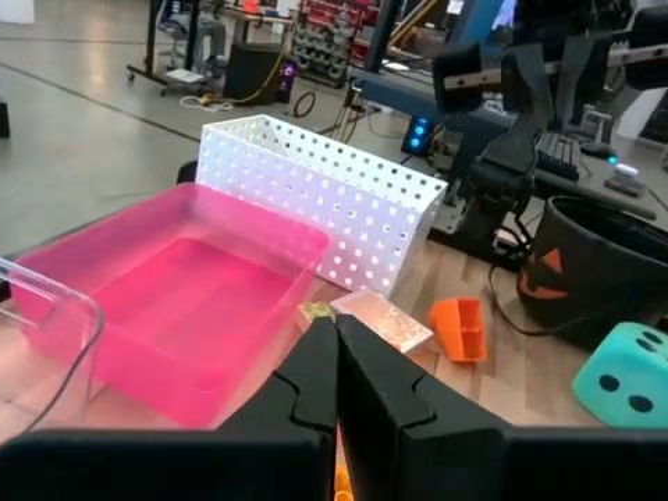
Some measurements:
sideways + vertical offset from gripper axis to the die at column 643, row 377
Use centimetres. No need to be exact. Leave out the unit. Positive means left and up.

(-30, -18)

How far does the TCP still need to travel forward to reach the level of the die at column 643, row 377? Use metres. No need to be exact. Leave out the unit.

0.24

